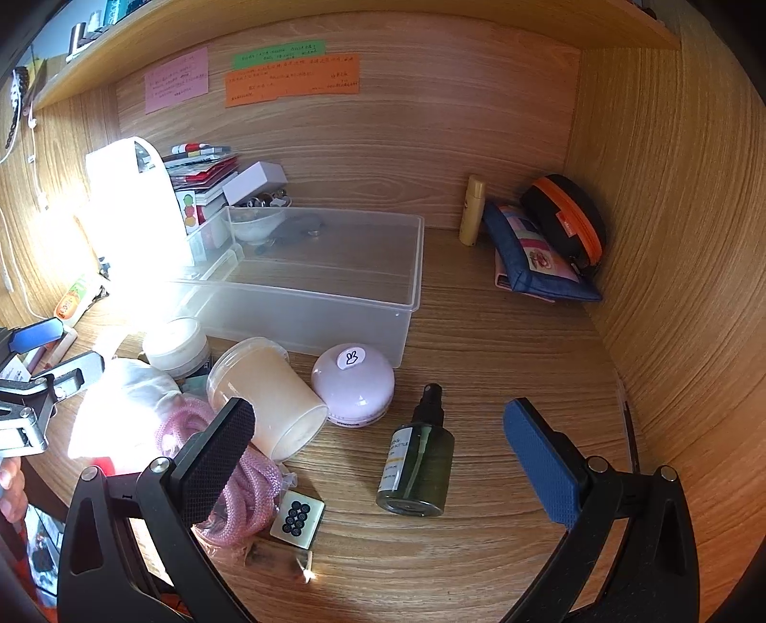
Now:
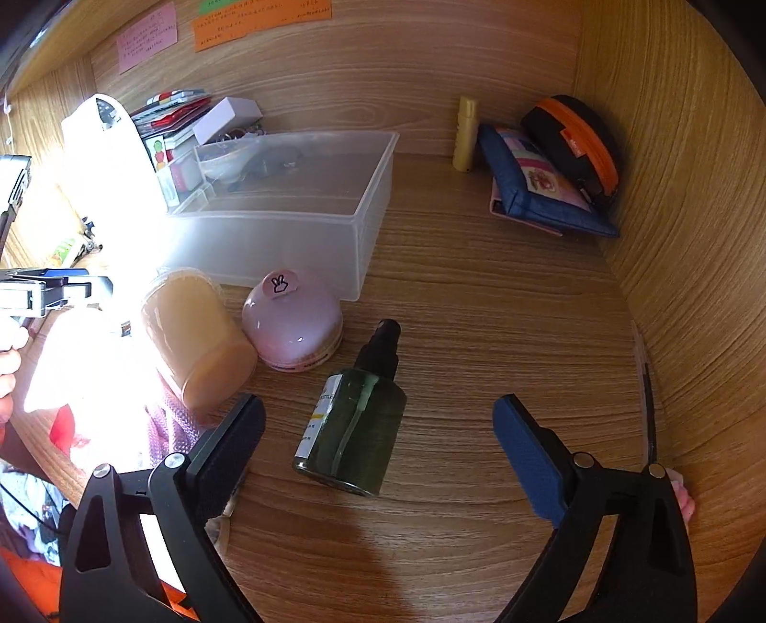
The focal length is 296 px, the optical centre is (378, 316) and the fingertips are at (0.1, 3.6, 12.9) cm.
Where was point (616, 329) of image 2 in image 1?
[601, 377]
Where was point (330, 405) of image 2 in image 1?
[406, 450]
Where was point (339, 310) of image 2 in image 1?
[393, 378]
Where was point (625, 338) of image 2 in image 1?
[609, 383]
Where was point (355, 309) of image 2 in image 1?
[398, 374]
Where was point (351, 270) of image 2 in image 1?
[399, 344]
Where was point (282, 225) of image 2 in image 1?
[339, 306]
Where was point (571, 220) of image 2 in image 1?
[564, 292]
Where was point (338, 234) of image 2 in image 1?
[394, 317]
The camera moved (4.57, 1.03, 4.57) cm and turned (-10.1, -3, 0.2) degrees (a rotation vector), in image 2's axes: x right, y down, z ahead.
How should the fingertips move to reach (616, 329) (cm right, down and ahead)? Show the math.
Same point in image 1: (601, 377)
Lens distortion: too large to triangulate
Depth ≈ 18.6 cm
Right of the camera ≈ 19.7 cm
Down from the camera ≈ 1.0 cm
From the fingertips = (right, down, depth) − fingertips = (19.7, 1.0, 18.6) − (0.1, 3.6, 12.9) = (19.6, -2.6, 5.7) cm
Would the fingertips close on that exact spot? no
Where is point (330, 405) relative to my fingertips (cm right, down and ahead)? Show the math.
Same point in image 1: (406, 450)
Lens distortion: small
Corrected for the turn = (406, 450) rotated by (10.1, 3, -0.2) degrees = (420, 392)
Shift in x = 420 − 330 = 90 px
Pixels from centre = 420 − 378 = 42 px
Depth = (focal length × move right − pixels from centre × move ahead) ÷ shift = (296 × 4.57 − 42 × 4.57) ÷ 90 = (1352.72 − 191.94) ÷ 90 = 1160.78 ÷ 90 = 12.9 cm
Right of the camera ≈ -2.2 cm
Down from the camera ≈ 4.0 cm
From the fingertips = (right, down, depth) − fingertips = (-2.2, 4.0, 12.9) − (0.1, 3.6, 12.9) = (-2.3, 0.4, 0.0) cm
Would the fingertips close on that exact spot? maybe
